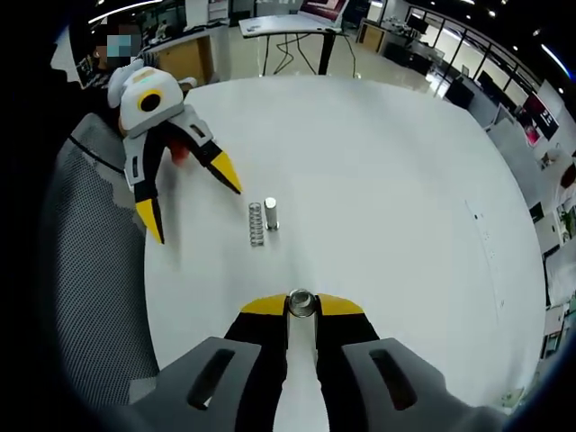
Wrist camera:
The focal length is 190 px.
What's the range from the camera to pixel [380, 70]?
229.3 centimeters

Please tell me the depth of pixel [375, 309] as seen from the camera.
19.1 centimeters

What's the camera depth reading for pixel [336, 127]?
33.0 centimeters

Which would the camera see as farther away: pixel [404, 205] or pixel [259, 302]?
pixel [404, 205]

Is it the case that pixel [417, 241] lies farther from the camera than pixel [336, 166]? (Y/N)
N

